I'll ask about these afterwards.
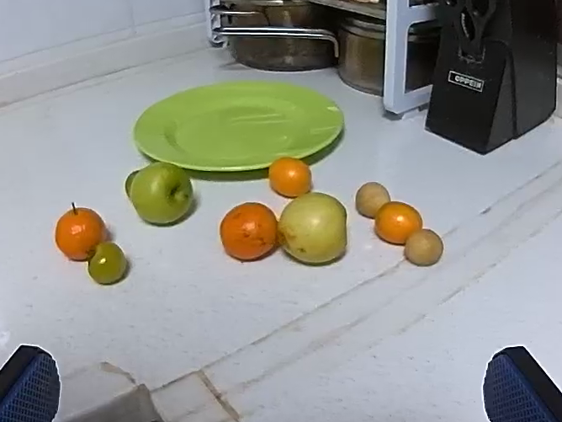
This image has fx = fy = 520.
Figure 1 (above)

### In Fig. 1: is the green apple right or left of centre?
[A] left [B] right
A

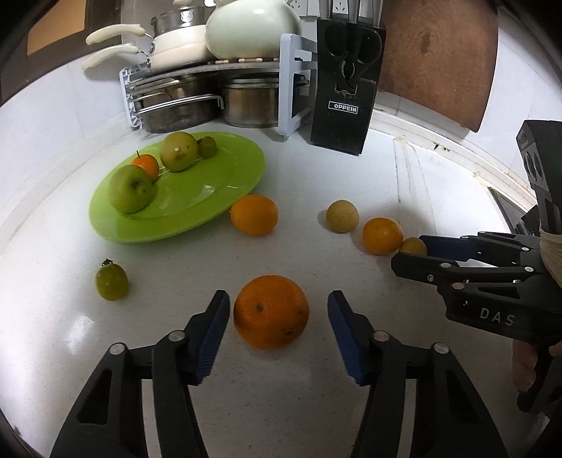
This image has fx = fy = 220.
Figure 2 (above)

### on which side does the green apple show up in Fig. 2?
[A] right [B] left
B

